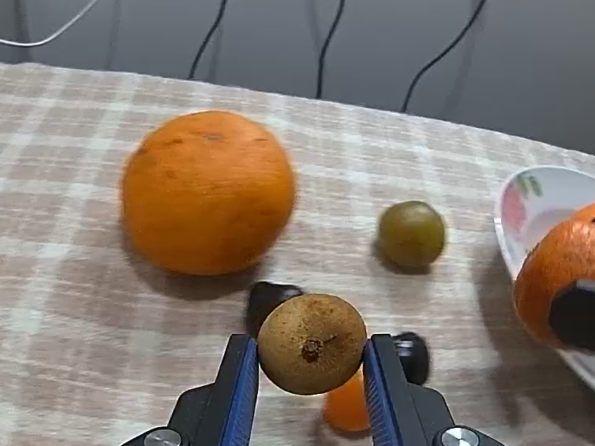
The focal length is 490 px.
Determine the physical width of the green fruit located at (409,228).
3.2 cm

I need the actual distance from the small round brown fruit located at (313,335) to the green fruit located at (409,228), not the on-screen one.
11.7 cm

